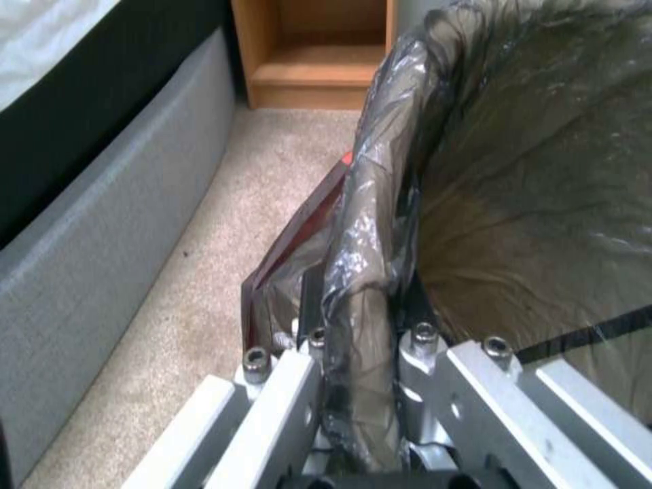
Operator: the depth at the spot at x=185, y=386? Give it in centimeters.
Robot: 50.4 cm
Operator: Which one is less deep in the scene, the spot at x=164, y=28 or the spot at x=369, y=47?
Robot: the spot at x=164, y=28
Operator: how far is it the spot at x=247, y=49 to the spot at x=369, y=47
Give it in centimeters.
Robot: 36.8 cm
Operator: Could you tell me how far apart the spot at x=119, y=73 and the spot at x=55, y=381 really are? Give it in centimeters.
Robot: 35.3 cm
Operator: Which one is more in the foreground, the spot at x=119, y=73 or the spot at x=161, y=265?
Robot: the spot at x=119, y=73
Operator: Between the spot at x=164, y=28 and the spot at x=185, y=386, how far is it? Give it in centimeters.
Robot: 48.5 cm
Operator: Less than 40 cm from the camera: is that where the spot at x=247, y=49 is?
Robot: no
